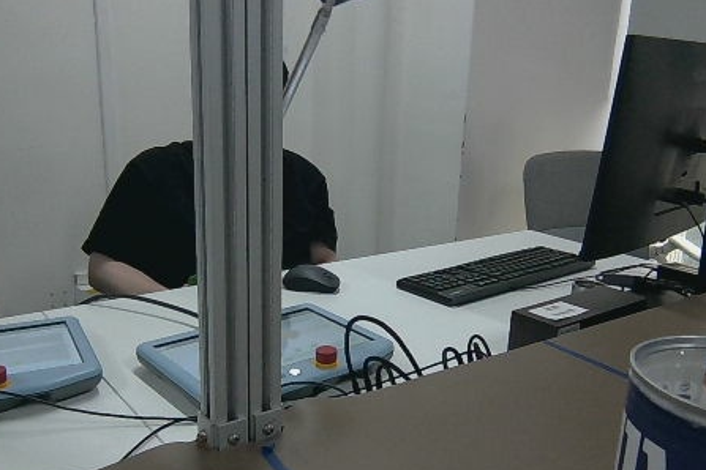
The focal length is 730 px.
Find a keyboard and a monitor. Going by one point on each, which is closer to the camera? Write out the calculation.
Keyboard: pixel (465, 283), depth ≈ 134.2 cm
Monitor: pixel (678, 89), depth ≈ 109.0 cm
Depths: 109.0 < 134.2
Closer to the camera: monitor
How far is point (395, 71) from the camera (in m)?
2.57
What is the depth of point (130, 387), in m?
0.94
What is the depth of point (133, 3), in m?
2.35
